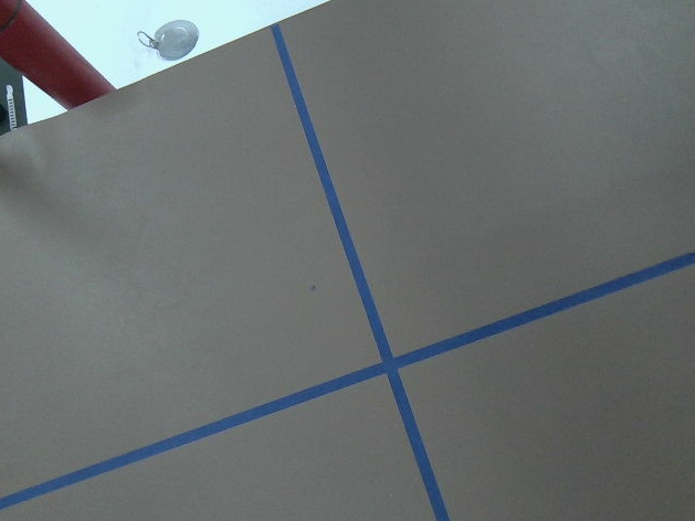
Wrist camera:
Measured in 3D, the distance from the spot at pixel (199, 137) to the spot at pixel (623, 85) is 41.3 cm.
Measured in 3D, the distance from the spot at pixel (138, 131) to the spot at pixel (356, 290) is 29.8 cm.
The vector from the spot at pixel (281, 65) to the spot at pixel (644, 490) has a length of 50.1 cm.
The photo places the spot at pixel (623, 85) at a depth of 46.7 cm.
The spot at pixel (199, 137) appears at a camera distance of 53.4 cm.
With the spot at pixel (356, 290) set to zero depth, the spot at pixel (281, 65) sits at 7.7 cm.
Relative to the camera, the spot at pixel (644, 490) sits at a depth of 37.7 cm.
